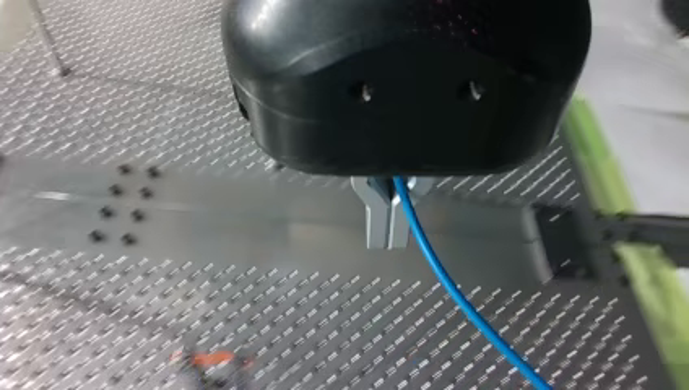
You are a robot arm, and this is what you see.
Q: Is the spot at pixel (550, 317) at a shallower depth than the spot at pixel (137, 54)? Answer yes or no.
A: yes
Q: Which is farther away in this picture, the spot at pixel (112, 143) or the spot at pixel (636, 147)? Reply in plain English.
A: That would be the spot at pixel (636, 147).
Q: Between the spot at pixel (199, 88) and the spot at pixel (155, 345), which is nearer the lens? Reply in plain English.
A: the spot at pixel (155, 345)
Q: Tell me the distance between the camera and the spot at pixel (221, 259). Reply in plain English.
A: Approximately 47.7 cm.
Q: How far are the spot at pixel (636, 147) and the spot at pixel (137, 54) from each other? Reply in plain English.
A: Just about 67.4 cm.
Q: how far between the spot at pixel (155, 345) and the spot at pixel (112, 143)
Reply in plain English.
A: My estimate is 25.4 cm.
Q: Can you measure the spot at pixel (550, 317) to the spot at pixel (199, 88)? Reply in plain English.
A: Around 48.9 cm, point to point.
